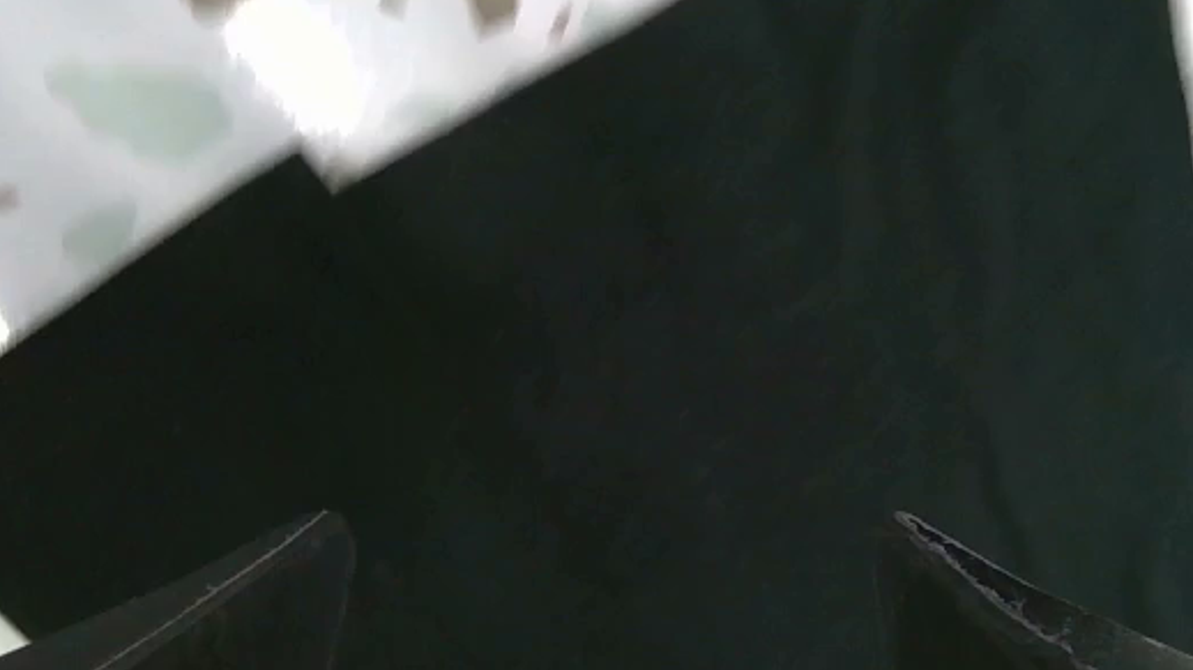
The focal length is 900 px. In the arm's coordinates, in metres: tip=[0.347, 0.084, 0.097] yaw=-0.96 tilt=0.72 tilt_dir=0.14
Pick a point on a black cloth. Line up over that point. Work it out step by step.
Black cloth: pixel (839, 249)
Spot straight below the gripper: (484, 405)
Gap right in the image ≈ 0.108 m
Gap up in the image ≈ 0.038 m
Image right, in the arm's axes = (cos(yaw), sin(yaw)) = (cos(-0.96), sin(-0.96)) = (0.574, -0.819)
Image up, in the arm's axes = (-sin(yaw), cos(yaw)) = (0.819, 0.574)
Move = gap right × image right + gap up × image up = 0.108 × (0.574, -0.819) + 0.038 × (0.819, 0.574) = (0.093, -0.067) m
New position = tip + move = (0.347, 0.084) + (0.093, -0.067) = (0.440, 0.017) m
Distance to move = √(0.093² + (-0.067)²) = 0.115 m
Lined up to begin with (within 0.02 m)? 0.115 ≥ 0.02, so no
